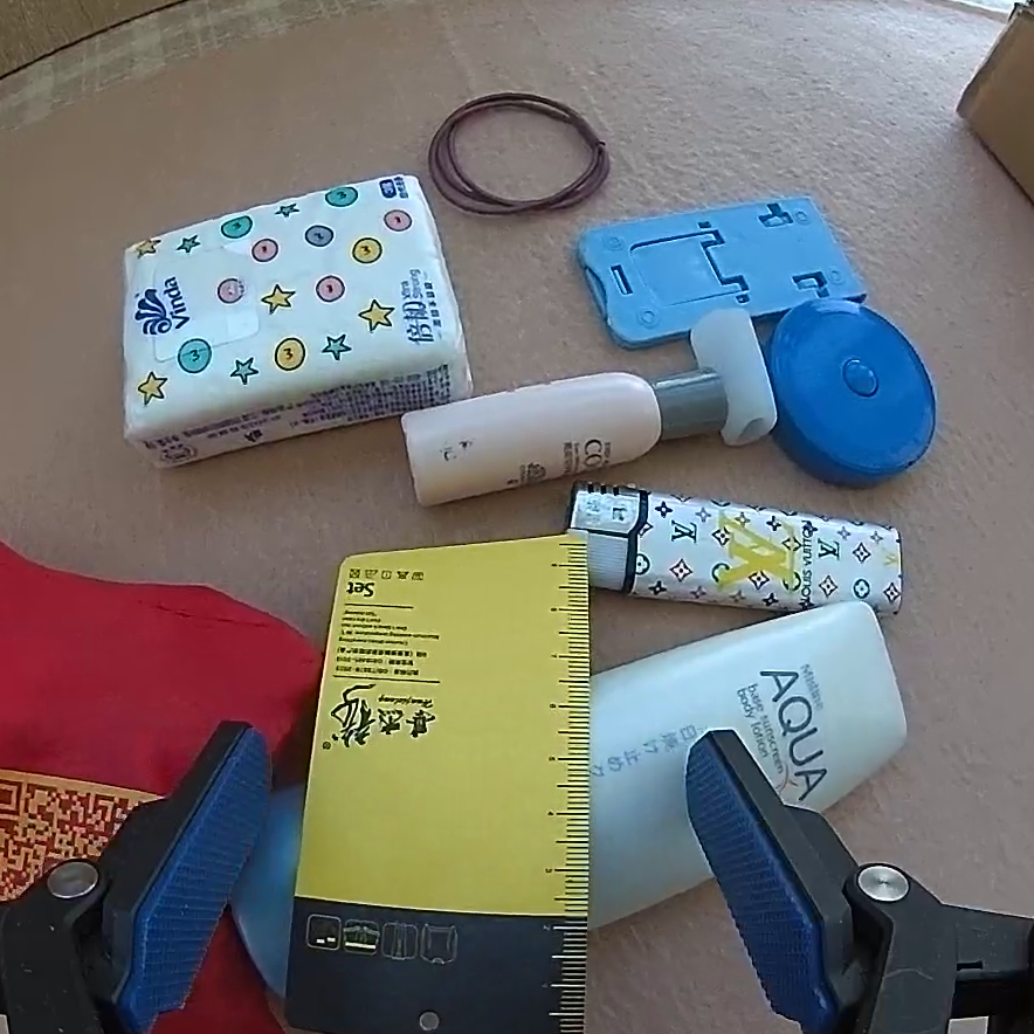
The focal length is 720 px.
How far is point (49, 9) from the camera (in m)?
0.191
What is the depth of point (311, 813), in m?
0.115
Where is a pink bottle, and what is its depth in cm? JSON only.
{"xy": [546, 441], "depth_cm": 14.7}
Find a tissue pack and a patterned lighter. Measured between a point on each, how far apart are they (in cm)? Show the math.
Tissue pack: pixel (289, 318), depth ≈ 14.1 cm
Patterned lighter: pixel (745, 558), depth ≈ 14.8 cm
Gap across the image ≈ 10.9 cm
Depth gap = 14.8 − 14.1 = 0.7 cm
Total distance = √(gap across the image² + depth gap²) = √(10.9² + 0.7²) = 10.9 cm
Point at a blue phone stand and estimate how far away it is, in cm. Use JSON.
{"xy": [722, 266], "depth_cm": 17.3}
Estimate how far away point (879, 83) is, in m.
0.209
